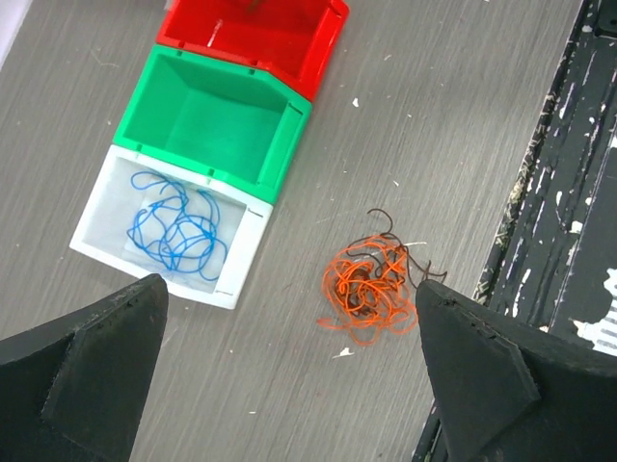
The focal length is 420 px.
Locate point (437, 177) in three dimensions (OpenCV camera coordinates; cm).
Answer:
(13.9, -5.8, 45.4)

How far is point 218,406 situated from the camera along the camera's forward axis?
0.457 metres

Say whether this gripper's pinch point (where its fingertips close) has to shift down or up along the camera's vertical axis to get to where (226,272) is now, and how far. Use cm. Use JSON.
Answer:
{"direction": "down", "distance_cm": 2.5}

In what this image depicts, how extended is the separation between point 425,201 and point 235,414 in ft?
1.020

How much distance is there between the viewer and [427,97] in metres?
0.469

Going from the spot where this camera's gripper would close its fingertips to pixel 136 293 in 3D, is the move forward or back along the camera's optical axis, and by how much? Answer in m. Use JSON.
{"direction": "back", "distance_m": 0.029}

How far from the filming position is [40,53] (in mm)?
577

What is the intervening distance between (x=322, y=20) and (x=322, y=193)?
190 millimetres

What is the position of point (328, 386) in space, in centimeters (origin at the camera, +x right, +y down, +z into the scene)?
(2.1, 16.5, 44.0)

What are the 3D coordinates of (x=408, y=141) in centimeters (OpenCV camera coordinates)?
(11.0, -10.0, 46.5)

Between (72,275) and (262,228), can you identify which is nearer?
(262,228)

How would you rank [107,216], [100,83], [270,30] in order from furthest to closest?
1. [100,83]
2. [270,30]
3. [107,216]

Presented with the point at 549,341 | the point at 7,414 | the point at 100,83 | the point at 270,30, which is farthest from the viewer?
the point at 100,83

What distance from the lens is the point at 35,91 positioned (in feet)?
1.867

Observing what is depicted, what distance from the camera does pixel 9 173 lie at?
1.823ft

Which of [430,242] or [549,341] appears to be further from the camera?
[430,242]

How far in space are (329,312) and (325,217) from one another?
0.105 meters

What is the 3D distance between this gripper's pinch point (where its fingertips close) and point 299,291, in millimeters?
316

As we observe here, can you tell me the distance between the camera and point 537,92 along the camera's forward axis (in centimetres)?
44.9

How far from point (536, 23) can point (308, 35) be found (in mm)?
254

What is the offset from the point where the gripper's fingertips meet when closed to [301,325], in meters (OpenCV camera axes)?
(-0.001, 0.085, 0.305)

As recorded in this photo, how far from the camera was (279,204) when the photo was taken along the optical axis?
18.90 inches

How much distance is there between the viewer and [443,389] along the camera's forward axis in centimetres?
12.0

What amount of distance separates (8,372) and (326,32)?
471mm

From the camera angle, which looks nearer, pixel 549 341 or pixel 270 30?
pixel 549 341

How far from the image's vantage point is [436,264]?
17.32 inches

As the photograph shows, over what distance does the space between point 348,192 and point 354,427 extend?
0.818ft
